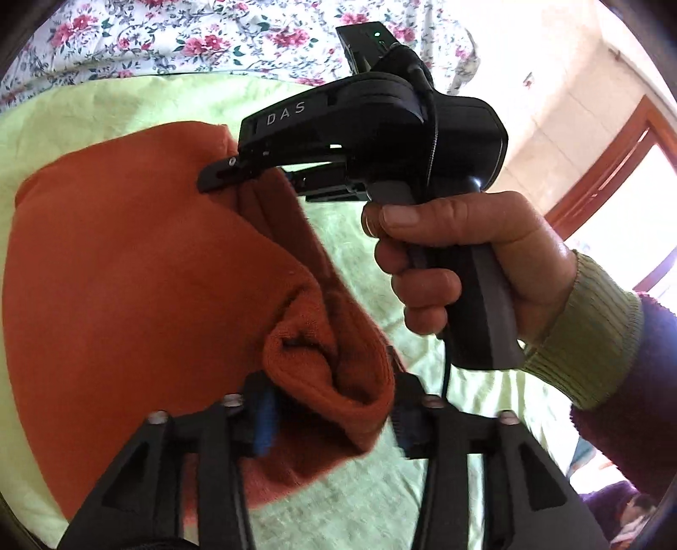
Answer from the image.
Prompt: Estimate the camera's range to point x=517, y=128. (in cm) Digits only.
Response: 110.3

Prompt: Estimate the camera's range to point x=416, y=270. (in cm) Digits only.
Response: 11.3

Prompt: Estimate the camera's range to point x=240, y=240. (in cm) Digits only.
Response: 12.8

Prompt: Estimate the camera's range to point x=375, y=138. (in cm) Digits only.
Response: 9.5

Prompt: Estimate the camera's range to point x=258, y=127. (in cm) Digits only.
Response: 9.8

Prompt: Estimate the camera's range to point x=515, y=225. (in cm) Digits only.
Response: 9.2

